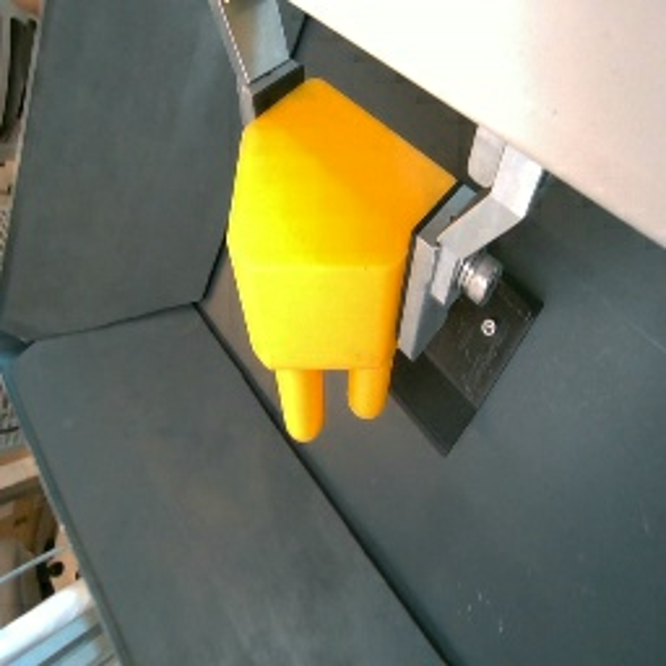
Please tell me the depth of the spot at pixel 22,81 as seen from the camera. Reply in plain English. The distance between the lens and the spot at pixel 22,81 is 150.5 cm.
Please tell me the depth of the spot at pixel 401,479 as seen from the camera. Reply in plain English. The distance between the lens and the spot at pixel 401,479 is 36.4 cm.
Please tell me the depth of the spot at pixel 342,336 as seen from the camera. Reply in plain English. The distance between the lens and the spot at pixel 342,336 is 12.7 cm.
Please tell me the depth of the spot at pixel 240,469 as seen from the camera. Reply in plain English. The distance between the lens and the spot at pixel 240,469 is 41.2 cm.
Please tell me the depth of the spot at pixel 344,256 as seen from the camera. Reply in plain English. The distance between the lens and the spot at pixel 344,256 is 10.9 cm.
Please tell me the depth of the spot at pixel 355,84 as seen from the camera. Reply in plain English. The distance between the lens and the spot at pixel 355,84 is 36.3 cm.
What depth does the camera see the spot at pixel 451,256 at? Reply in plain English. In camera coordinates, the spot at pixel 451,256 has a depth of 10.5 cm.
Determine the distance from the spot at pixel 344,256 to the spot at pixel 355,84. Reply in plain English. The spot at pixel 355,84 lies at a distance from the spot at pixel 344,256 of about 29.7 cm.
